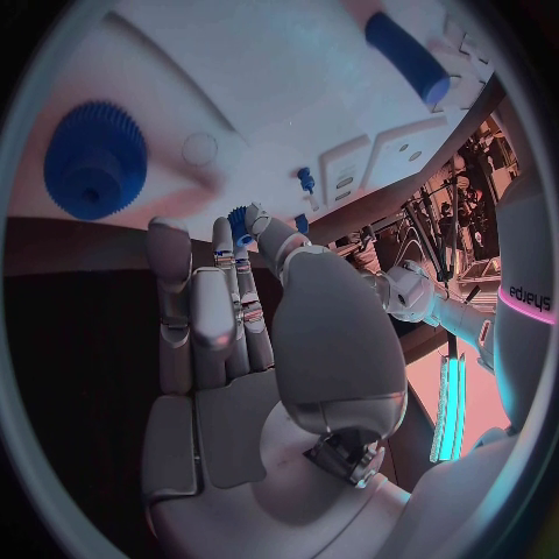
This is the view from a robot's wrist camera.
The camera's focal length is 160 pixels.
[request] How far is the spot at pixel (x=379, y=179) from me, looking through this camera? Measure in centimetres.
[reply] 19.9 cm
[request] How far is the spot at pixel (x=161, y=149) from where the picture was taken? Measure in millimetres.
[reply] 65 mm
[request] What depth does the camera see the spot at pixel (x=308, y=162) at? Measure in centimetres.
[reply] 13.3 cm
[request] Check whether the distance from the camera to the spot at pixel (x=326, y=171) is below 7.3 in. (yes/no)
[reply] yes
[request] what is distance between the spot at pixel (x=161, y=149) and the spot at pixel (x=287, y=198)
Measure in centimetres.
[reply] 14.5 cm
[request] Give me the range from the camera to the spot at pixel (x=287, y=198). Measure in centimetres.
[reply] 18.3 cm
